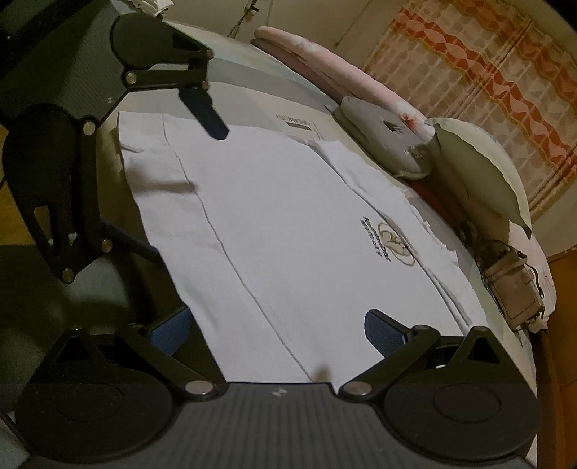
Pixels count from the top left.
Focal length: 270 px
Q1. Is the camera more than 2000 mm away from the pink rolled blanket at (324, 61)? Reply YES or NO.
A1. NO

Q2. How much distance separates the camera from point (456, 234), in mm?
A2. 663 mm

Q3. Point (272, 58) or point (95, 399): which one is farther away from the camera?
A3. point (272, 58)

Q4. how far between point (272, 58) and the pink rolled blanket at (324, 61)
I need it in mm.
A4. 255 mm

Q5. I'm checking: point (162, 100) further than 200 mm from the camera? Reply YES or NO.
A5. YES

